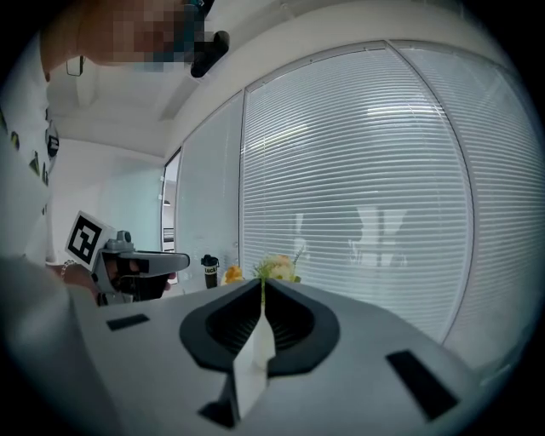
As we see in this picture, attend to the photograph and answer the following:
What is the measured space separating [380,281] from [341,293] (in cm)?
15.3

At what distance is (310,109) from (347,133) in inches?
9.47

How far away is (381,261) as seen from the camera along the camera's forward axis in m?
0.362

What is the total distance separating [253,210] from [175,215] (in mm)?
1139

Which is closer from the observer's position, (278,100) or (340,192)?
(340,192)

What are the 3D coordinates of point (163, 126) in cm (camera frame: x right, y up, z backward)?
(-214.0, 178.1, -180.9)

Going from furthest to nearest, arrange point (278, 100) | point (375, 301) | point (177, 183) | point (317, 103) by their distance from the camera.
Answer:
1. point (177, 183)
2. point (278, 100)
3. point (317, 103)
4. point (375, 301)

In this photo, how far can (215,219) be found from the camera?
2.788 ft

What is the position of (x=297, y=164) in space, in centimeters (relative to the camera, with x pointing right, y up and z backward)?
(12.0, 23.2, -55.8)

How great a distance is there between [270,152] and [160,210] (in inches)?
85.03

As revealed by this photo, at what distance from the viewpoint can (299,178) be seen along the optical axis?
0.553 m

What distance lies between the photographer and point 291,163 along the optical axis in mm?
575

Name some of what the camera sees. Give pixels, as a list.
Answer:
- flowers (277, 266)

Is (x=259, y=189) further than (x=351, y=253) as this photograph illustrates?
Yes

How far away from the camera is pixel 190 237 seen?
3.443 ft

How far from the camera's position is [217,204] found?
842mm

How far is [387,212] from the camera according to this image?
36.1 centimetres

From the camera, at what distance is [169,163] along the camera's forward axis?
5.609 feet
